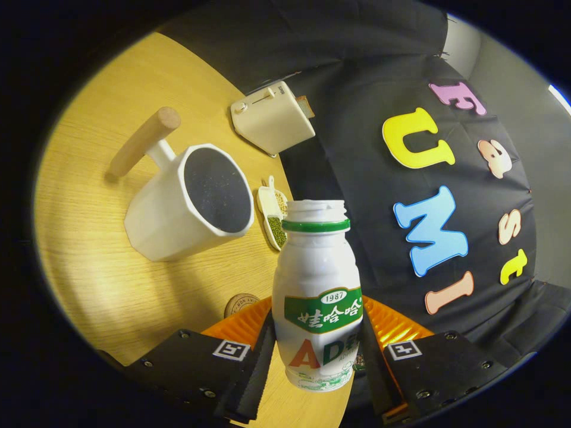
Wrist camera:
> Is the uncapped white plastic bottle seen at (x=316, y=297) nearer than 14 centimeters to the camera or not? (Y/N)
Y
> Identify the one closer to the camera: the spot at pixel (x=370, y=85) or the spot at pixel (x=189, y=314).
the spot at pixel (x=189, y=314)
> Next, the distance between the spot at pixel (x=379, y=213) and the uncapped white plastic bottle seen at (x=316, y=297).
62.2 centimeters
